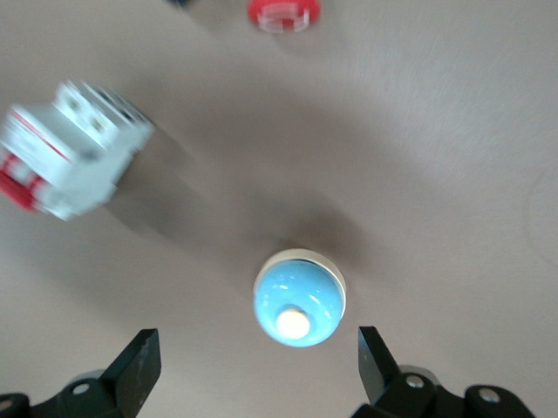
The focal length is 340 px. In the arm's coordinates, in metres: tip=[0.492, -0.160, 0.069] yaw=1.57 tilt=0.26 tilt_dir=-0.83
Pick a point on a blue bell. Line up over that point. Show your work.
Blue bell: at (298, 301)
Where the gripper would land: (277, 284)
Gap right in the image ≈ 0.014 m
Gap up in the image ≈ -0.008 m
Image right, in the arm's axes = (cos(yaw), sin(yaw)) = (cos(1.57), sin(1.57)) = (0.001, 1.000)
Image up, in the arm's axes = (-sin(yaw), cos(yaw)) = (-1.000, 0.001)
Move = gap right × image right + gap up × image up = 0.014 × (0.001, 1.000) + (-0.008) × (-1.000, 0.001) = (0.008, 0.014) m
Target = tip + move = (0.492, -0.160) + (0.008, 0.014) = (0.500, -0.146) m
Length of the move = √(0.008² + 0.014²) = 0.016 m
Lined up before the move (within 0.02 m)? 0.016 < 0.02, so yes
